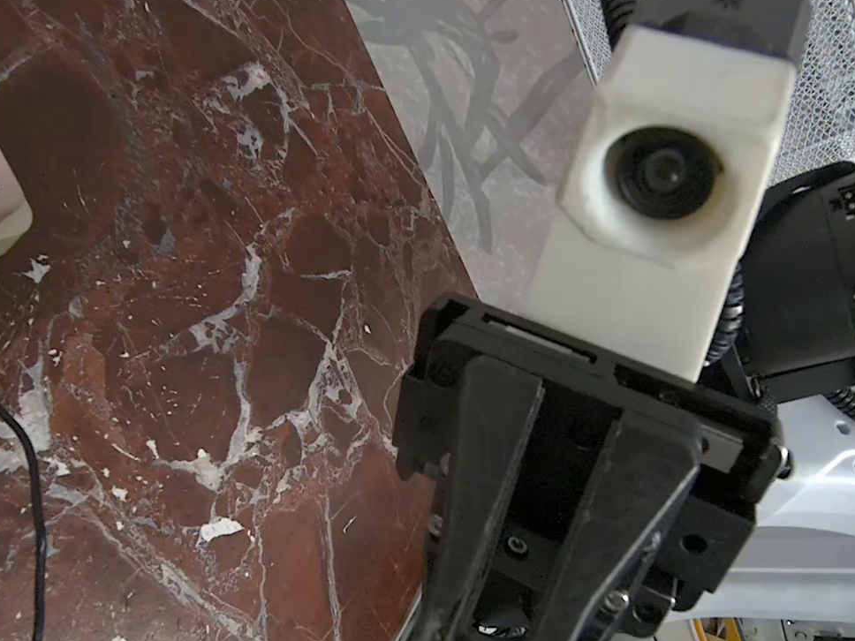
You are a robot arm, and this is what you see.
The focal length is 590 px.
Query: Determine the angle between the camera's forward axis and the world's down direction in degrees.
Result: 57
